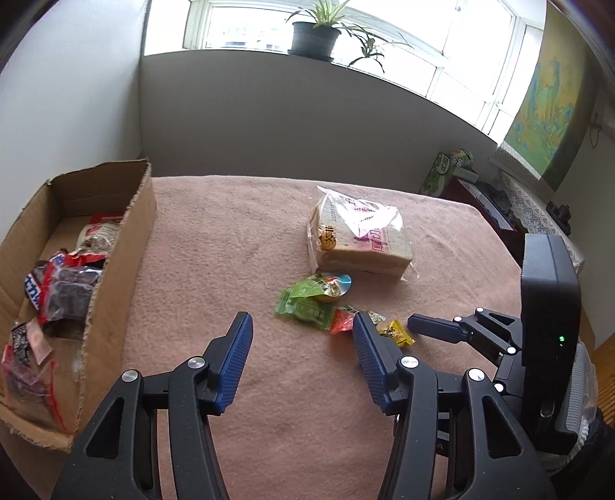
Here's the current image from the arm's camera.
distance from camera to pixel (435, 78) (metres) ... 1.17
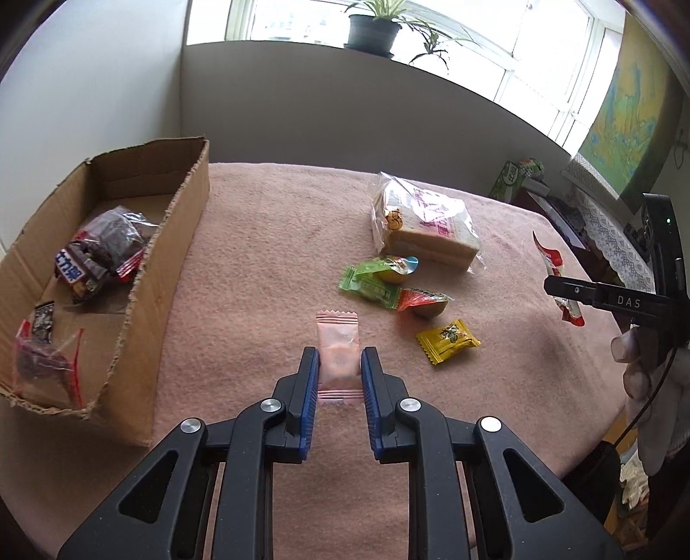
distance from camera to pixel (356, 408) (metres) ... 0.14
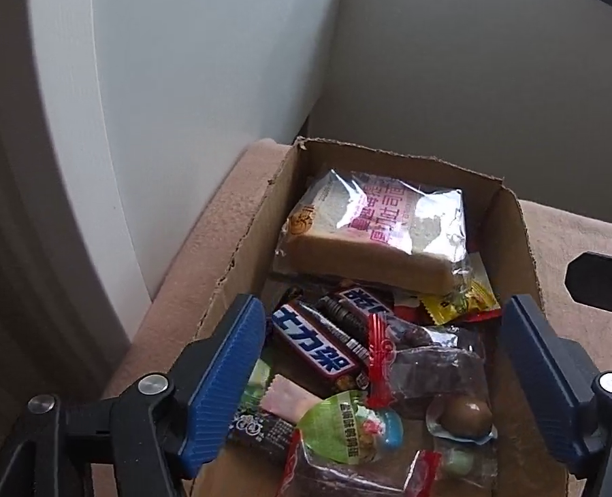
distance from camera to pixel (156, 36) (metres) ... 0.20
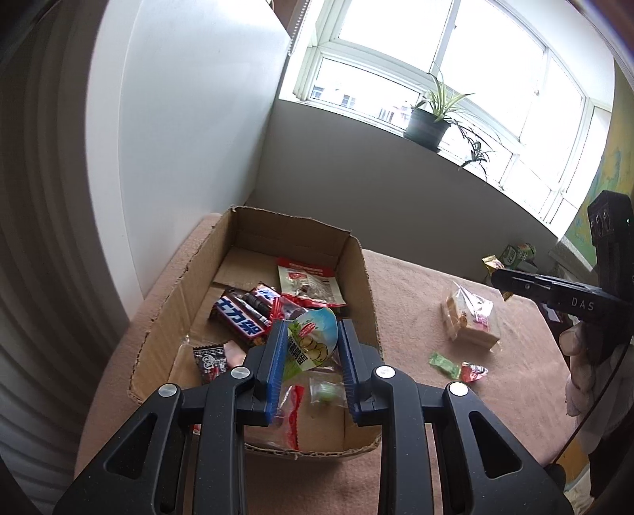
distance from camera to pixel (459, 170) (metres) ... 0.71
